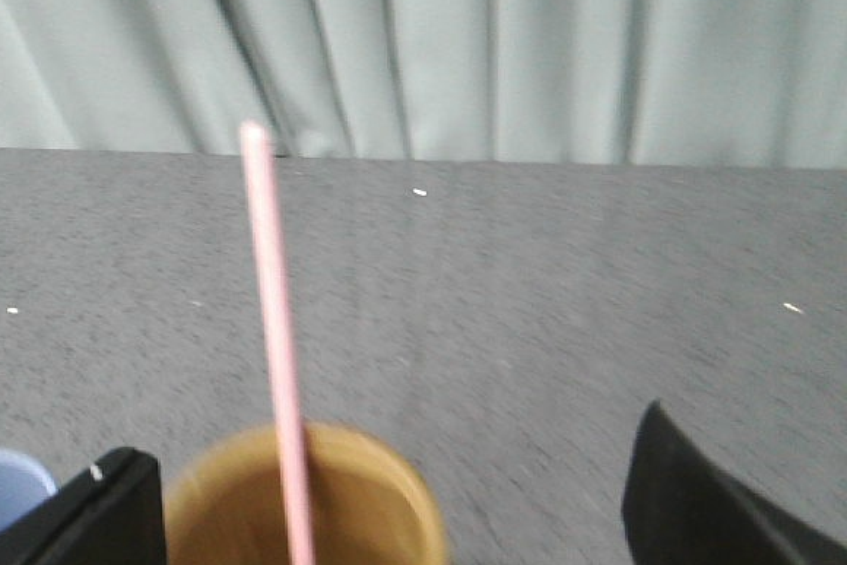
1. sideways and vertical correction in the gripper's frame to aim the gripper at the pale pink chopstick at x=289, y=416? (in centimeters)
2.5 cm left and 2.1 cm down
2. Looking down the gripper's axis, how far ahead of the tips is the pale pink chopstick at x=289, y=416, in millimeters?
61 mm
